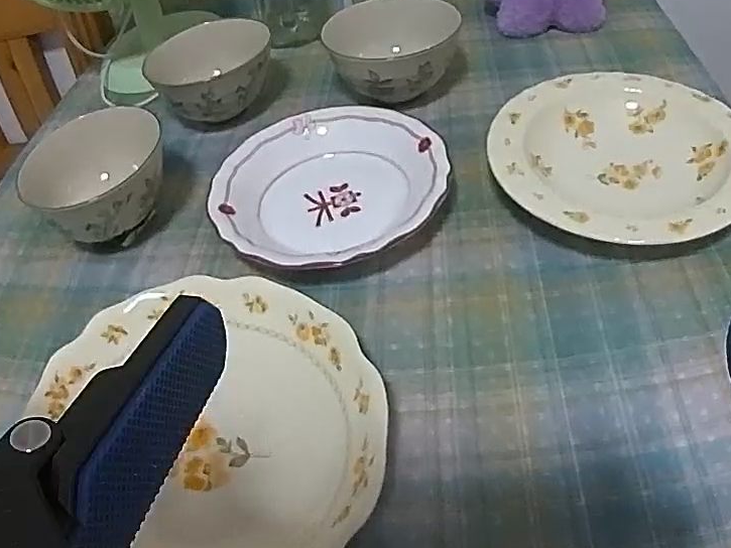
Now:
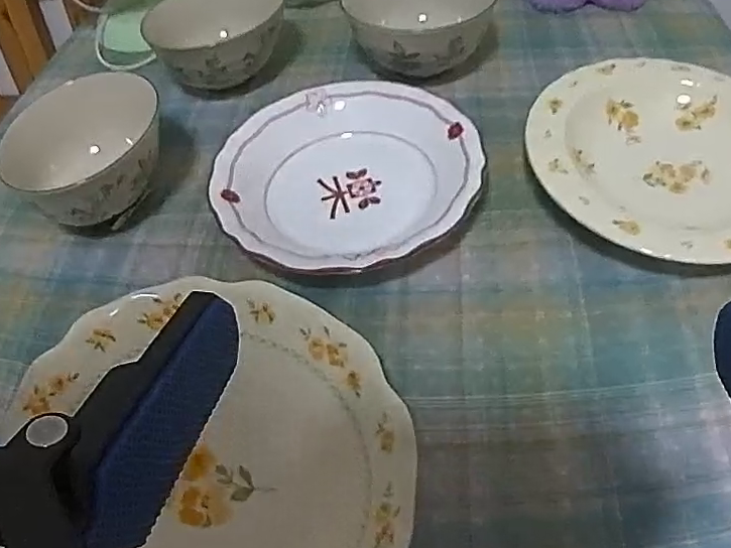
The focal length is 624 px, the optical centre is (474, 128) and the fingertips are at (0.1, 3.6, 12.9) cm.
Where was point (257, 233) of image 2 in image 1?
[251, 238]
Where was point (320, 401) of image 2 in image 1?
[306, 375]
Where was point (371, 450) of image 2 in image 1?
[350, 413]
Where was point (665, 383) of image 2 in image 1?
[619, 352]
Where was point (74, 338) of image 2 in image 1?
[89, 334]
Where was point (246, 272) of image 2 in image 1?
[242, 272]
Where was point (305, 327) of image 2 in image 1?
[292, 314]
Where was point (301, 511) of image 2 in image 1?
[290, 470]
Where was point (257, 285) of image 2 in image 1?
[251, 280]
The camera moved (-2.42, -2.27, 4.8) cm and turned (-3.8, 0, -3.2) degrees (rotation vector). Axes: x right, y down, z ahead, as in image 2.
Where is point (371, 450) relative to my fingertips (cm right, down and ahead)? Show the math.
Same point in image 1: (350, 413)
Lens distortion: too large to triangulate
Depth by eye ≈ 25.0 cm
Right of the camera ≈ -4.6 cm
Down from the camera ≈ 14.5 cm
Offset = (right, down, depth) - fingertips = (-4.6, 14.5, 25.0) - (0.1, 3.6, 12.9) = (-4.7, 10.9, 12.1) cm
Would closing now pinch that exact spot? no
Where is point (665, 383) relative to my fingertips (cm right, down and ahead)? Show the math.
Same point in image 1: (619, 352)
Lens distortion: too large to triangulate
Depth by eye ≈ 29.6 cm
Right of the camera ≈ 10.1 cm
Down from the camera ≈ 13.4 cm
Offset = (right, down, depth) - fingertips = (10.1, 13.4, 29.6) - (0.1, 3.6, 12.9) = (10.0, 9.8, 16.7) cm
Would closing now pinch that exact spot? no
